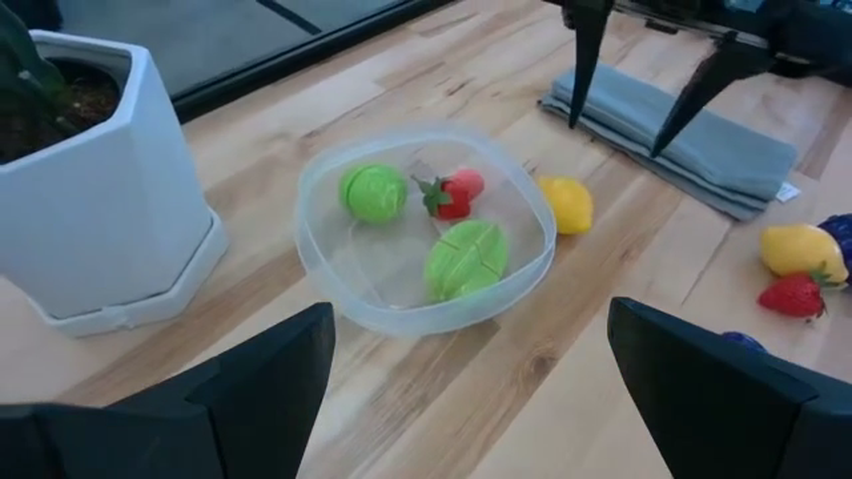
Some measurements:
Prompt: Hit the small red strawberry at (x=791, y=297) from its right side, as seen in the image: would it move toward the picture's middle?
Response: yes

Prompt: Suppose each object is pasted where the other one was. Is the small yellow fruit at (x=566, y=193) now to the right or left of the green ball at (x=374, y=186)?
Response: left

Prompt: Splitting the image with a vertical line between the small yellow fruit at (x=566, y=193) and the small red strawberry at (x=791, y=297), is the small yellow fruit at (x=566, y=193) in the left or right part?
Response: left

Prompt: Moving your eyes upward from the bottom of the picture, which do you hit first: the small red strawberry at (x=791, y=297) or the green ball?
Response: the small red strawberry

